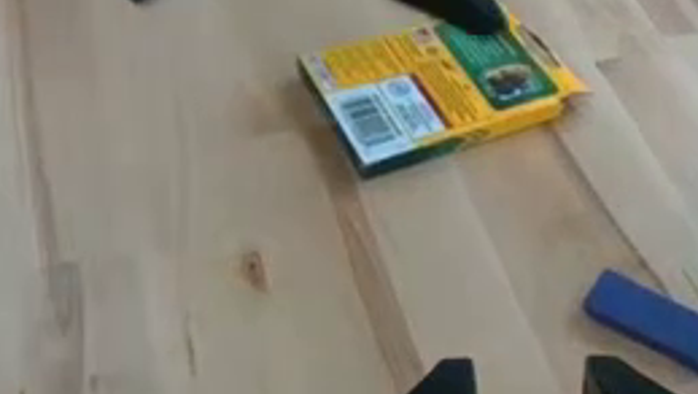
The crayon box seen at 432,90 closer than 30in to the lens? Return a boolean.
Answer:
True
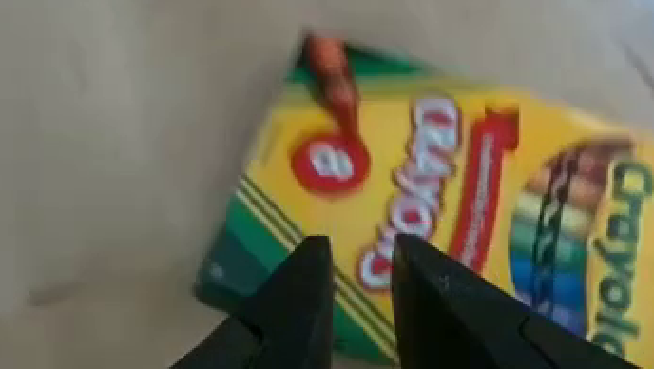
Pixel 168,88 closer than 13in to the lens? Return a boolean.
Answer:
True
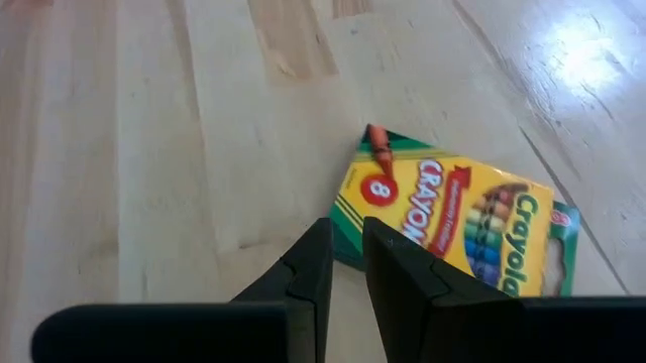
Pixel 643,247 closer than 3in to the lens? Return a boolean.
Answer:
False
